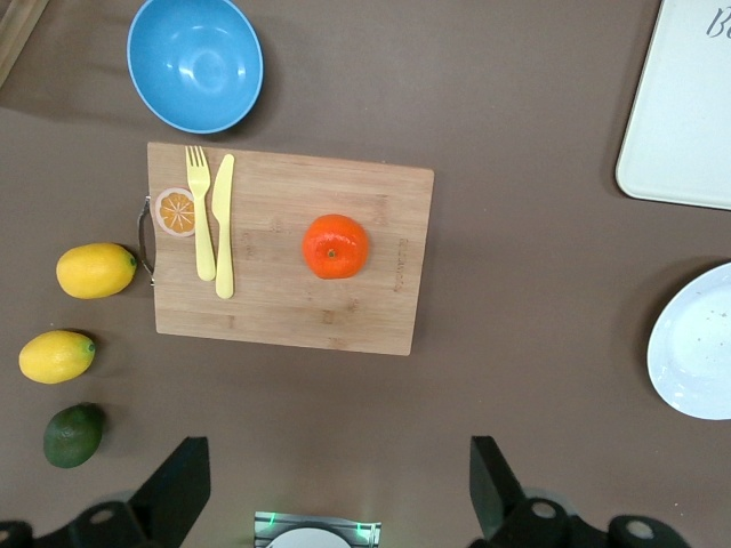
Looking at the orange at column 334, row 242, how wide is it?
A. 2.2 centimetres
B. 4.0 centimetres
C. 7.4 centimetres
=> C
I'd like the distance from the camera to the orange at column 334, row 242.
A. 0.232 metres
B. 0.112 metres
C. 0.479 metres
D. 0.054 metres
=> C
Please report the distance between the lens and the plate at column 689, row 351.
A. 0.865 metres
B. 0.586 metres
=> B
